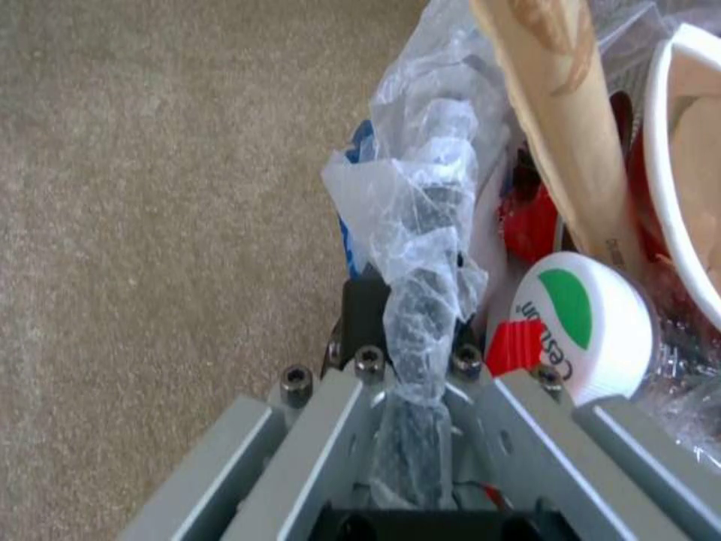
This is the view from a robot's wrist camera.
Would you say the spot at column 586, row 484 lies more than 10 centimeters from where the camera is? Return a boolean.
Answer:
False
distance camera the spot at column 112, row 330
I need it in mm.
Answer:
Approx. 339 millimeters.
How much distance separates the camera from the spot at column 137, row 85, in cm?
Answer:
Approx. 41.1 centimeters.
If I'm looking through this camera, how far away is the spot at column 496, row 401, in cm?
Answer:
Approx. 9.0 centimeters.
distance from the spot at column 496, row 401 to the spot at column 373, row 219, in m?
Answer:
Approx. 0.061 meters.
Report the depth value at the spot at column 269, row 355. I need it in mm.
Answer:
Approx. 372 millimeters.
